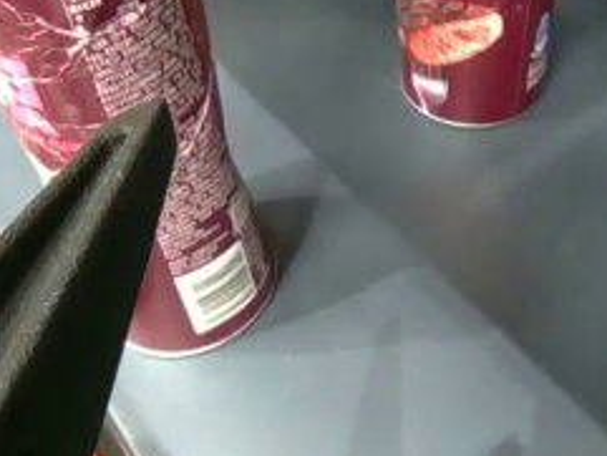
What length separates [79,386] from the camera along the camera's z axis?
9.4cm

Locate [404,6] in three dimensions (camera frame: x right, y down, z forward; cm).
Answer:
(4.3, -9.3, 33.6)

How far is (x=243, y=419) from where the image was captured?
29.2 centimetres

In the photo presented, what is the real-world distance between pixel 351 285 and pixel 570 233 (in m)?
0.090

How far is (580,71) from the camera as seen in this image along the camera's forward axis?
14.80 inches

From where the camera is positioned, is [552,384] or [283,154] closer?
[552,384]

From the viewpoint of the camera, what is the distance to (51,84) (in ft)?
0.670

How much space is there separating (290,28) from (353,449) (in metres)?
0.240

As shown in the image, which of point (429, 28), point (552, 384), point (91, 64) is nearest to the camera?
point (91, 64)

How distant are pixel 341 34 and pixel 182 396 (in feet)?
0.695

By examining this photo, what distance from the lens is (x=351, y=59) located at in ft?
1.349

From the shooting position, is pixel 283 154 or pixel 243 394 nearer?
pixel 243 394

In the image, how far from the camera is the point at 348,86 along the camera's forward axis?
398 mm

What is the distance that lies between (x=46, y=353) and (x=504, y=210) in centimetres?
26.8

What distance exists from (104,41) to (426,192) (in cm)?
17.9

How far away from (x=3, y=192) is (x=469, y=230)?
0.205 metres

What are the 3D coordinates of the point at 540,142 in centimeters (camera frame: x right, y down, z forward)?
(10.6, -3.8, 35.2)

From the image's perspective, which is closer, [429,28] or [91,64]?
[91,64]

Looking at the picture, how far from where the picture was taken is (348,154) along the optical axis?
36.7 cm

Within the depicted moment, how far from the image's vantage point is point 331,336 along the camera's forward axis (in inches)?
12.08

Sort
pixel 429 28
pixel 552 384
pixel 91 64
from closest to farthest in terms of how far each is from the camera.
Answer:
1. pixel 91 64
2. pixel 552 384
3. pixel 429 28

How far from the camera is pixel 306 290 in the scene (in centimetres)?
32.2

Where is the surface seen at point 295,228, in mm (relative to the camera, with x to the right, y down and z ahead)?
(-1, 0, 344)
